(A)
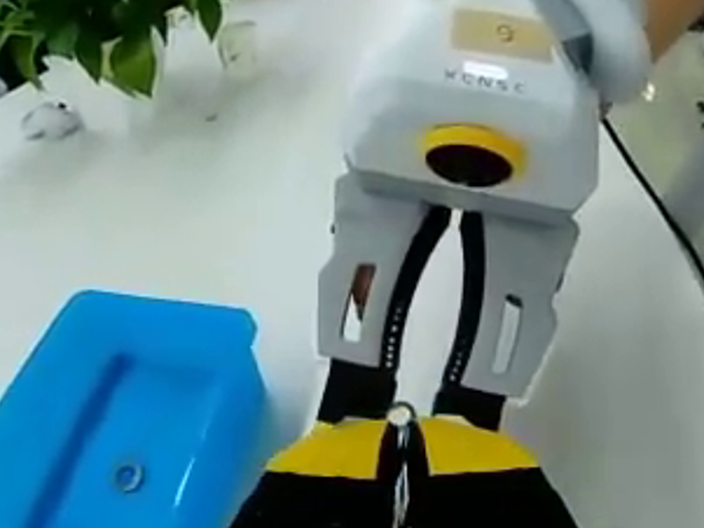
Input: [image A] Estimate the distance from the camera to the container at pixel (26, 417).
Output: The container at pixel (26, 417) sits 21.0 cm from the camera.
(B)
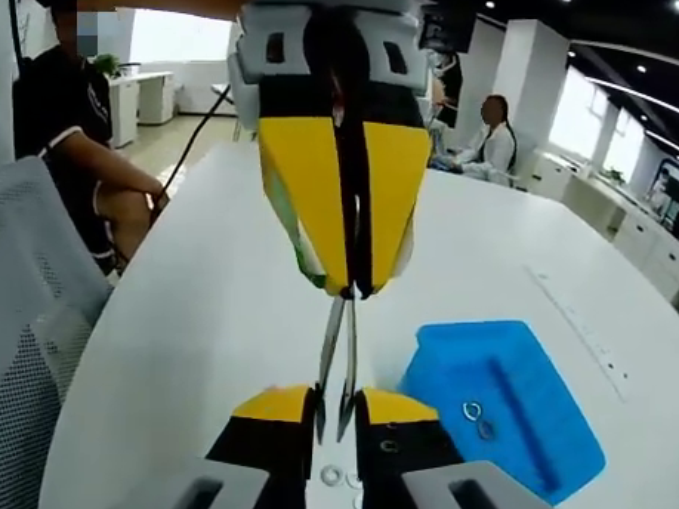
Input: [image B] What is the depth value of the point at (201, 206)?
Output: Looking through the camera, the point at (201, 206) is about 42.1 cm away.
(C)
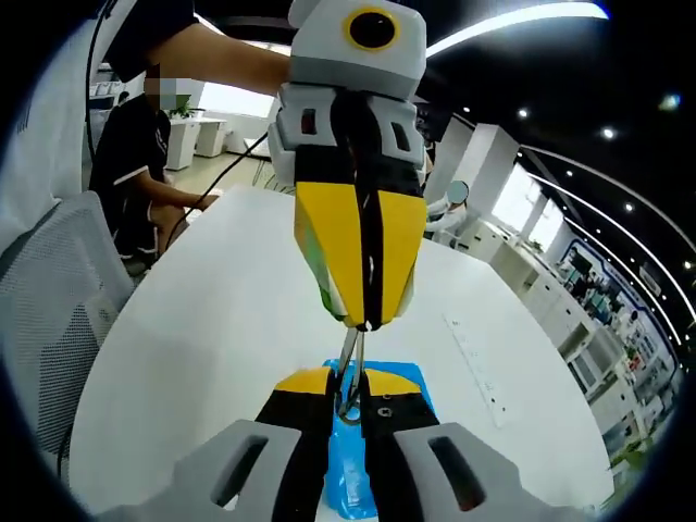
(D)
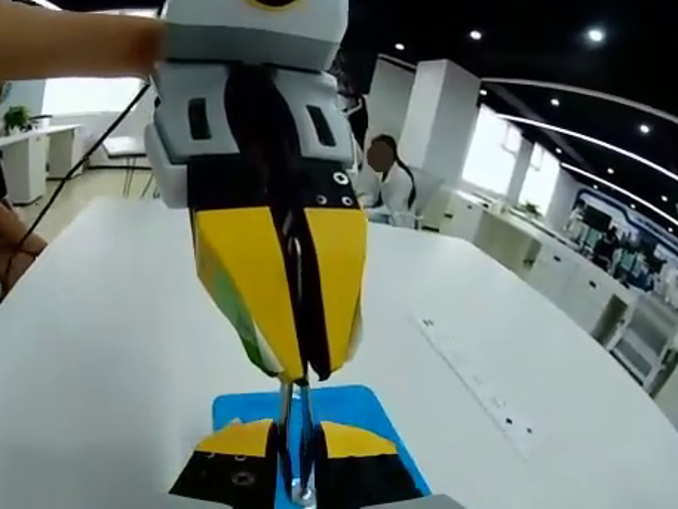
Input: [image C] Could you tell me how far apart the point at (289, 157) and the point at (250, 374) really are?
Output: A straight line from the point at (289, 157) to the point at (250, 374) would be 23.3 cm long.
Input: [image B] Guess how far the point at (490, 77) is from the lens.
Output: The depth at the point at (490, 77) is 377.3 cm.
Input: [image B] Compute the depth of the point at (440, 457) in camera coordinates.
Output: From the lens, the point at (440, 457) is about 6.3 cm away.
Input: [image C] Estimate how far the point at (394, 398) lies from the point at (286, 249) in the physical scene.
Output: The estimated distance from the point at (394, 398) to the point at (286, 249) is 41.9 cm.
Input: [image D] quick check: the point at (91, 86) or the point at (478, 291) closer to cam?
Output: Comparing how far the point at (91, 86) and the point at (478, 291) are from the camera, the nearer is the point at (478, 291).
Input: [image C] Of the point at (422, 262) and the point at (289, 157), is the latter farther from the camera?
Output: no
